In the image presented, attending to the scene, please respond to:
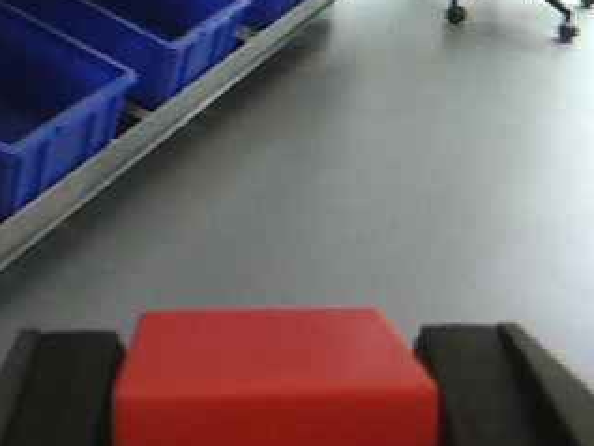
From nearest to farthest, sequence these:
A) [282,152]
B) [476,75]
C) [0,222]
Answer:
1. [0,222]
2. [282,152]
3. [476,75]

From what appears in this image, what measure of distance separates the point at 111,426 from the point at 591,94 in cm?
270.7

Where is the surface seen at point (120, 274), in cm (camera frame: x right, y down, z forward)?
(-33.3, 9.7, 175.3)

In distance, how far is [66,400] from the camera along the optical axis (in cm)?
10.1

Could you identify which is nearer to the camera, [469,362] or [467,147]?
[469,362]

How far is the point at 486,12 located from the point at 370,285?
158.7cm

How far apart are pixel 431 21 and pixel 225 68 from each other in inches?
45.00

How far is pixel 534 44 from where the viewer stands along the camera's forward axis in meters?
2.899

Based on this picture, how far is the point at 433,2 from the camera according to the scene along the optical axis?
3.105 meters

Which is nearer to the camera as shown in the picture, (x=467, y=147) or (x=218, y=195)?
(x=218, y=195)

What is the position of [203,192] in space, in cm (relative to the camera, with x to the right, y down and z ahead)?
(-20.4, -6.8, 200.8)

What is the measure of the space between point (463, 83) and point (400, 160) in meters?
0.518

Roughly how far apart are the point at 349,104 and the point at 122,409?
2.361 meters

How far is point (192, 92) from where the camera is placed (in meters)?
1.920

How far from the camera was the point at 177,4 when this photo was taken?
2.027 m

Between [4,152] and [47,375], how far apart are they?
1.337m

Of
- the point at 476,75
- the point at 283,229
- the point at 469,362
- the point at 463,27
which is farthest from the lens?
the point at 463,27

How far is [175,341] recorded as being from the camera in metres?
0.107

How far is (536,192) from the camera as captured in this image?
217.1 cm

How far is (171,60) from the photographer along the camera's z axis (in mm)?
1747

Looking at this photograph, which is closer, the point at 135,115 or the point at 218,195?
the point at 135,115

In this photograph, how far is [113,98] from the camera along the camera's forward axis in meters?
1.590

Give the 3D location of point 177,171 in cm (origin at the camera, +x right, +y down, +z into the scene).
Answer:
(-26.9, -11.6, 206.4)
